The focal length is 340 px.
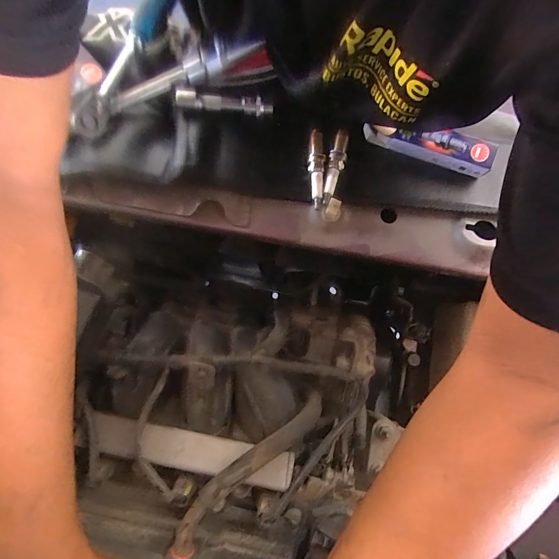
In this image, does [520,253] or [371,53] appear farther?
[371,53]

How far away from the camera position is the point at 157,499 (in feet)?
1.112

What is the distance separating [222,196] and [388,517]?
28.3 centimetres

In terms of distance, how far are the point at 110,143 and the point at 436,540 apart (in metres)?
0.399

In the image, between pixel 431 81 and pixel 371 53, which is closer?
pixel 431 81

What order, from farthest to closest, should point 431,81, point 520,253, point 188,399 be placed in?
1. point 188,399
2. point 431,81
3. point 520,253

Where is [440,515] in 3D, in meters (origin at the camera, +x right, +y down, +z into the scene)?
(0.092, 0.135, 0.192)

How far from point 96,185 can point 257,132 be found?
0.198m

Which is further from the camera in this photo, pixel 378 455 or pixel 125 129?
pixel 378 455

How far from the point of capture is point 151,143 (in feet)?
1.111

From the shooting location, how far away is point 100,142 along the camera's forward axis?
319mm

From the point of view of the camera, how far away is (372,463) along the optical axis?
384 mm

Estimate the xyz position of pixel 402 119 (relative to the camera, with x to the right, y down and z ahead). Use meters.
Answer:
(0.095, -0.123, 0.258)

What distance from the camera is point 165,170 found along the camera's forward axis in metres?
0.324

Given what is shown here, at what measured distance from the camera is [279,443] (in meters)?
0.313

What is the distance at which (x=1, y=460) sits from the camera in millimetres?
184

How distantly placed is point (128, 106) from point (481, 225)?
1.196ft

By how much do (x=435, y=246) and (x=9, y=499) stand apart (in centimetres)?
36.2

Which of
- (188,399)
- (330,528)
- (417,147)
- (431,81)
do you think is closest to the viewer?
(431,81)

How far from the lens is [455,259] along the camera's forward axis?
1.047 ft

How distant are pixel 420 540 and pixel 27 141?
315 mm

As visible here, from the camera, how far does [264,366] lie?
34.9cm

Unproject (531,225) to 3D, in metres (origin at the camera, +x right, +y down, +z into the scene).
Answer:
(0.139, -0.030, 0.185)
